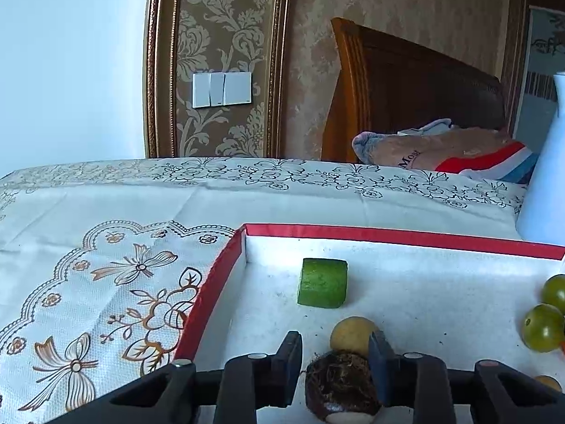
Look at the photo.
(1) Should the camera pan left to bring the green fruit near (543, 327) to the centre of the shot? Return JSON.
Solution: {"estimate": "no"}
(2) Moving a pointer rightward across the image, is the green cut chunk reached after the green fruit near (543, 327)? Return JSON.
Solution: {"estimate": "no"}
